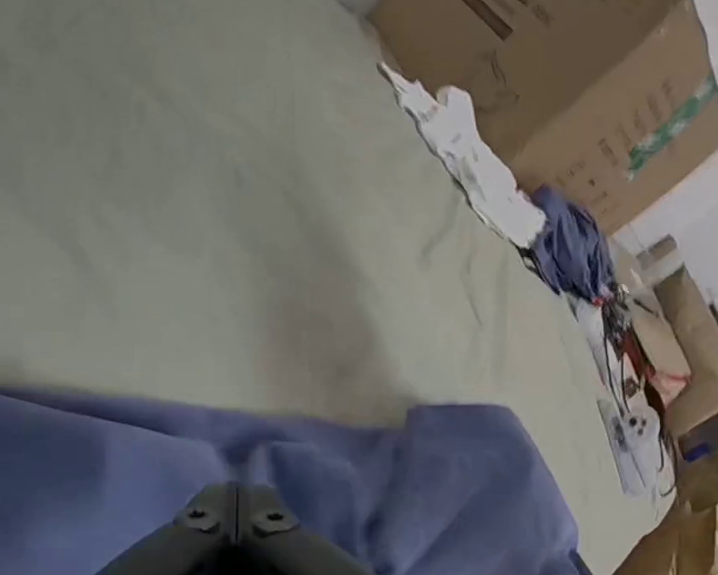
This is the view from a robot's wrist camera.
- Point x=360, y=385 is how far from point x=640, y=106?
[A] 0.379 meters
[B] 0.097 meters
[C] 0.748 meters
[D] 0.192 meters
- [C] 0.748 meters
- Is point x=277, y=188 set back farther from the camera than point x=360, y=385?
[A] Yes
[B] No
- [A] Yes
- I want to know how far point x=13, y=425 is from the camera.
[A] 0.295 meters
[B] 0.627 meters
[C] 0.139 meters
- [C] 0.139 meters
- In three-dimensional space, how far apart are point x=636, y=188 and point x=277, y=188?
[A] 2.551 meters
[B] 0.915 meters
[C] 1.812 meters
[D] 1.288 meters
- [B] 0.915 meters
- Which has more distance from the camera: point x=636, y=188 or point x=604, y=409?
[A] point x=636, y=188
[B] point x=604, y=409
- [A] point x=636, y=188
